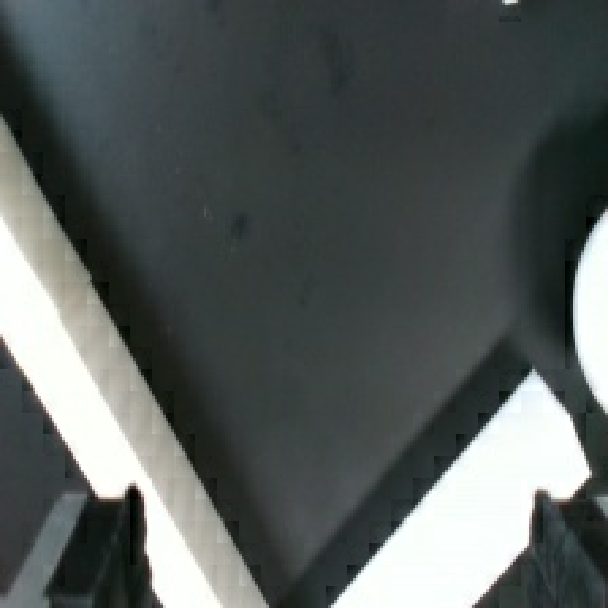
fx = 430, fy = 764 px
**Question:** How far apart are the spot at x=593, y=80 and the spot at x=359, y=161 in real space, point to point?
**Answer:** approx 0.106 metres

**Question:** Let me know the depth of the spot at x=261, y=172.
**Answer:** Approximately 0.197 metres.

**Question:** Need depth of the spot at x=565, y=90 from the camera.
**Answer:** Roughly 0.193 metres.

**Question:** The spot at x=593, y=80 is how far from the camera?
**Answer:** The camera is 0.193 metres from the spot at x=593, y=80.

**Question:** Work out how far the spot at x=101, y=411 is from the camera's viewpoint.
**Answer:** Estimated at 0.181 metres.

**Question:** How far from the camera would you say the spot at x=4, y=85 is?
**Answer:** The spot at x=4, y=85 sits about 0.188 metres away.

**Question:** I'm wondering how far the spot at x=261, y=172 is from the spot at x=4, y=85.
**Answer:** Straight line: 0.115 metres.

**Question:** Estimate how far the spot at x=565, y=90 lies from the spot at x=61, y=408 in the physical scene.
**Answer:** Roughly 0.233 metres in a straight line.

